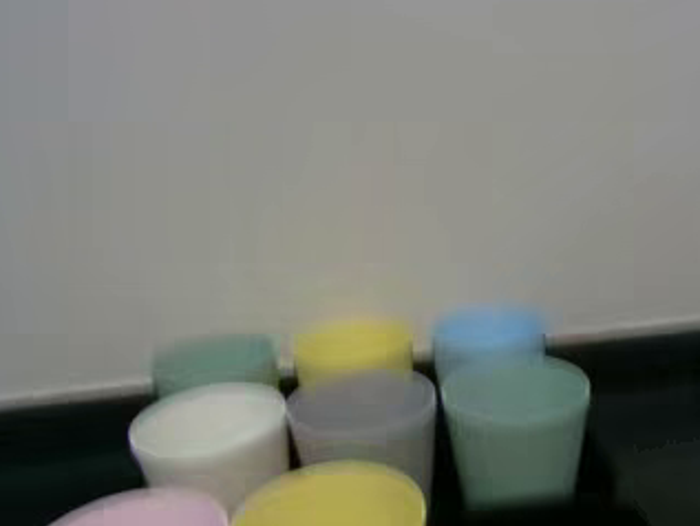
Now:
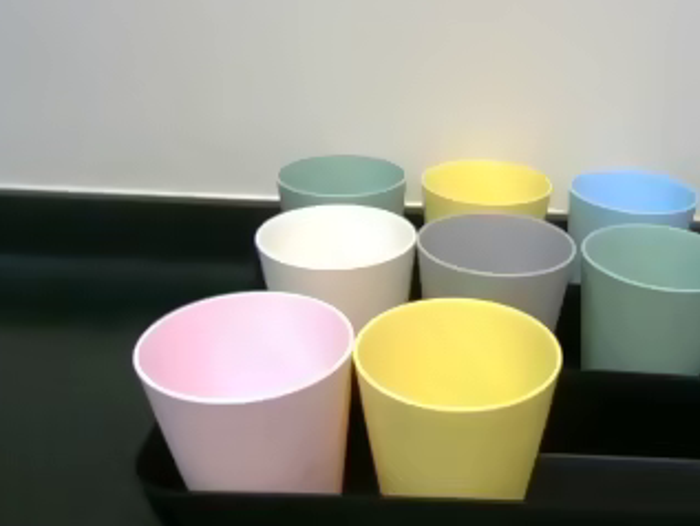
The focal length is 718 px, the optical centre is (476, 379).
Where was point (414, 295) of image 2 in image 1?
[292, 462]
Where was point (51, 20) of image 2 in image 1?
out of view
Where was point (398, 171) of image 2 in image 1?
[265, 342]
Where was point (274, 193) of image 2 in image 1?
[149, 378]
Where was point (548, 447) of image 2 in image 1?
out of view
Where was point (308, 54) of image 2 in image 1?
[164, 248]
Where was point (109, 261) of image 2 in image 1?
out of view
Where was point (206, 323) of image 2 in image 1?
out of view
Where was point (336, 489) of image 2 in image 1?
out of view
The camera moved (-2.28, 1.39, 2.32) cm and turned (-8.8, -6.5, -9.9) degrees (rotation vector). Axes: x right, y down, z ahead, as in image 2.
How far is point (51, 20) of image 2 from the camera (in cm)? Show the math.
Match in image 1: out of view, so can't triangulate
Estimated depth ≈ 41.4 cm
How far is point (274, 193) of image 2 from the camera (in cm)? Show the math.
Match in image 1: (149, 378)
Lens distortion: small
Corrected for the turn = (149, 378) rotated by (8.8, 6.5, 9.9) degrees = (252, 221)
Shift in y = 221 - 193 = 28 px
Pixels from centre = 221 - 379 = -158 px
Depth = (focal length * move down - pixels from centre * move ahead) / shift = (718 * 1.39 - (-158) * 2.32) / 28 = (998.02 - (-366.56)) / 28 = 1364.58 / 28 = 48.7 cm
